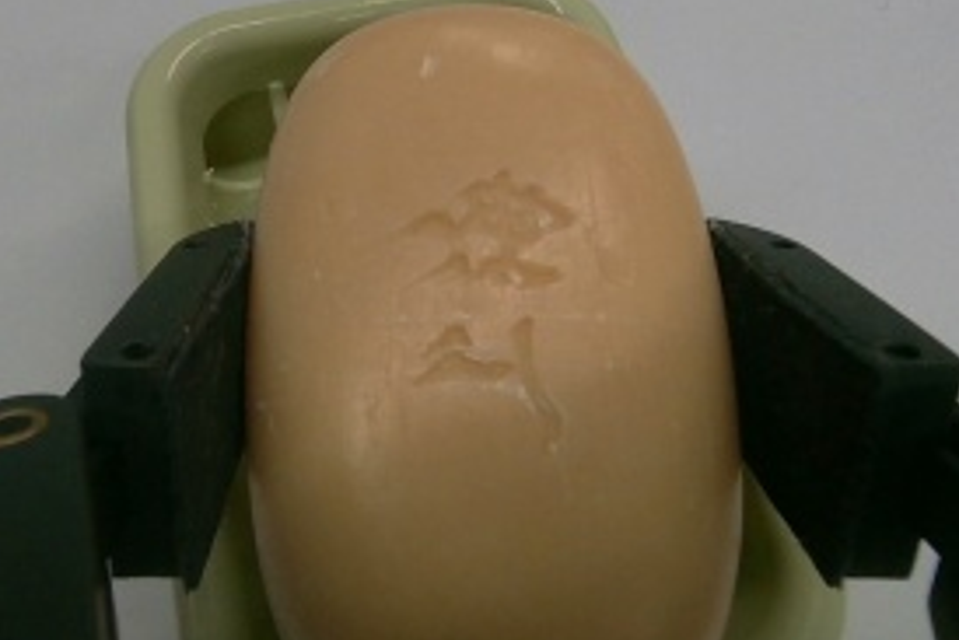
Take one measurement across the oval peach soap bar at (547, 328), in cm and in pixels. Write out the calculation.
Physical size ≈ 5.2 cm
Edge pixels: (250, 328), (722, 328)
Apparent size = 722 - 250 = 472 px
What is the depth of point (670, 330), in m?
0.079
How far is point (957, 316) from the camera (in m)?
0.144
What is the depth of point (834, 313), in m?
0.074
